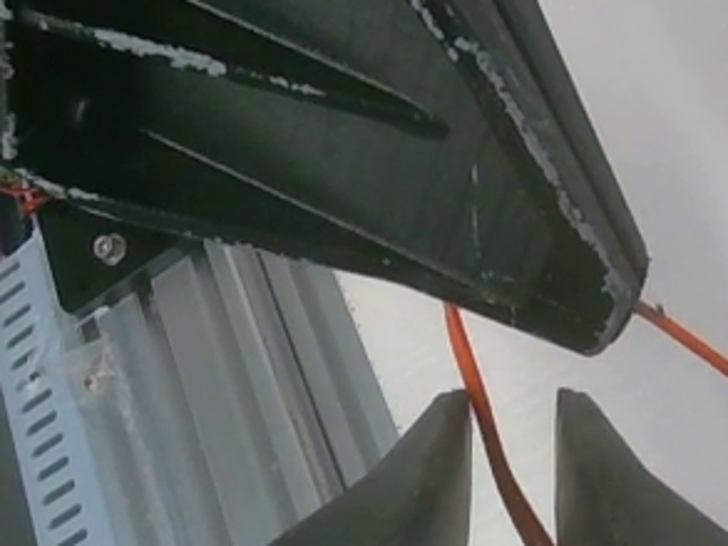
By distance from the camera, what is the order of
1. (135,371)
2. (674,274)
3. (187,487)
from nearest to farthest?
(674,274) < (187,487) < (135,371)

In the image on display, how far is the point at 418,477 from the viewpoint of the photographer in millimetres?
113

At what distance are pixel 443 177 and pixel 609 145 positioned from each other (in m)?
0.226

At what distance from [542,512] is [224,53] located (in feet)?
0.744

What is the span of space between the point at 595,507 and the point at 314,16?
6.3 cm

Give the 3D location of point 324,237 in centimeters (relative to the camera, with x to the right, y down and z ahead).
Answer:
(-0.4, -0.5, 13.0)

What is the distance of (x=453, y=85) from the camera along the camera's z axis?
0.113m

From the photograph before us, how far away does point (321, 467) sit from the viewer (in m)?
0.356

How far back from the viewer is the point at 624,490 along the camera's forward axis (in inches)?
4.11

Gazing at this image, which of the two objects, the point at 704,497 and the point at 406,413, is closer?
the point at 704,497

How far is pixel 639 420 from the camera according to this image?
0.992ft

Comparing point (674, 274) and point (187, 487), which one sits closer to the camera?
point (674, 274)

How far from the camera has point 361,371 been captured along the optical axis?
1.174 feet

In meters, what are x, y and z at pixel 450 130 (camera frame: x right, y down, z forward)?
(0.011, -0.017, 0.116)

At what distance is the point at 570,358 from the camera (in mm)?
319

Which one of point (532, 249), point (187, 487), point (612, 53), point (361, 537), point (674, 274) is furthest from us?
point (187, 487)

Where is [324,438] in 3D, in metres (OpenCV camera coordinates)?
(-0.012, 0.059, 0.359)

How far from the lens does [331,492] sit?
351mm

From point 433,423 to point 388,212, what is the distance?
0.031 meters

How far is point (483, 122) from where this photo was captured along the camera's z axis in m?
0.114

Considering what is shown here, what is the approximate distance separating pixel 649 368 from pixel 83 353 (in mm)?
242

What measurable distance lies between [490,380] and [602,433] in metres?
0.205
